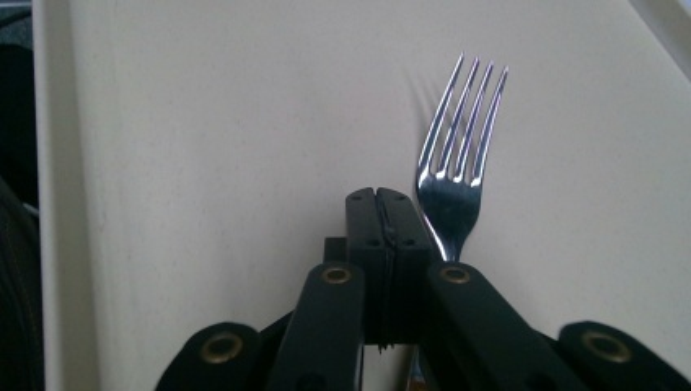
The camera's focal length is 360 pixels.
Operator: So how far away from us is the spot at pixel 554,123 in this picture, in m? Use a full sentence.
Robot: The z-distance from the camera to the spot at pixel 554,123 is 0.145 m.
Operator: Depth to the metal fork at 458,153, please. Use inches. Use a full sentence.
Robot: From where the picture was taken, the metal fork at 458,153 is about 5.2 in away.
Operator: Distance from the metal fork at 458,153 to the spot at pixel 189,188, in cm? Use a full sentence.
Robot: The spot at pixel 189,188 and the metal fork at 458,153 sit about 9.4 cm from each other.
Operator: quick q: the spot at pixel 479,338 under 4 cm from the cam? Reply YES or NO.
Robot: NO
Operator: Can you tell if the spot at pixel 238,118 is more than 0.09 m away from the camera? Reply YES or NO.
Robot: YES
